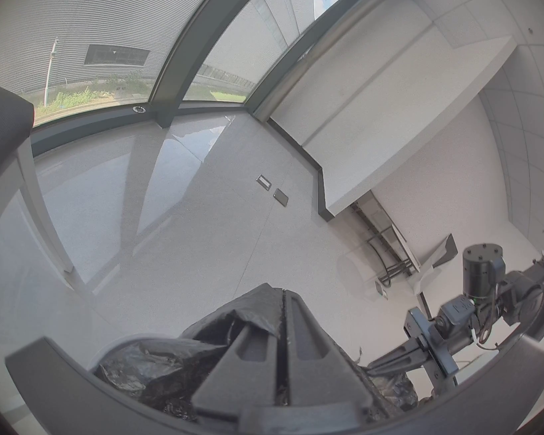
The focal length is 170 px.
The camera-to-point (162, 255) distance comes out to 0.50 m.
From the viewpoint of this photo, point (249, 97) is 1.89 m away.
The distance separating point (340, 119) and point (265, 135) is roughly 1.11 m.
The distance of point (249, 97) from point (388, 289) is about 2.97 m.
